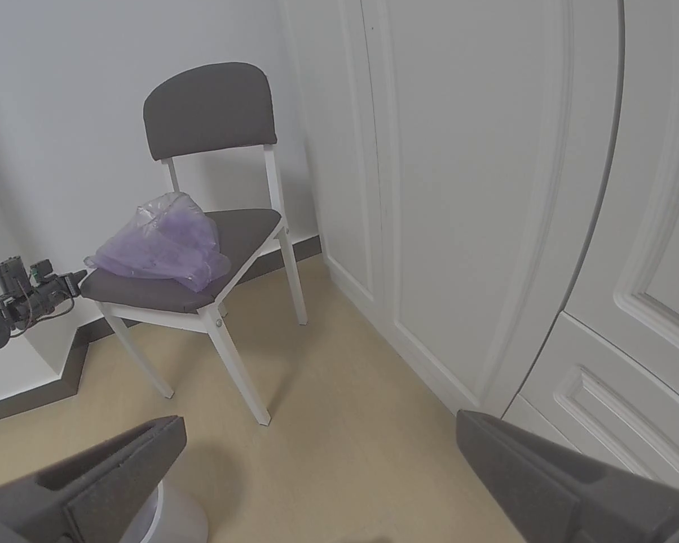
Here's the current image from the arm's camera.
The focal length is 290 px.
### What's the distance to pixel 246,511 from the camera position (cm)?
50.1 cm.

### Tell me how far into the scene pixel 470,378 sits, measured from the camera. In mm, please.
Roughly 538 mm from the viewpoint.

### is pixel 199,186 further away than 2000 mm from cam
no

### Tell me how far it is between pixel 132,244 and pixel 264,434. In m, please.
Best guess: 0.546 m.

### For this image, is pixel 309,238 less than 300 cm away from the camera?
yes

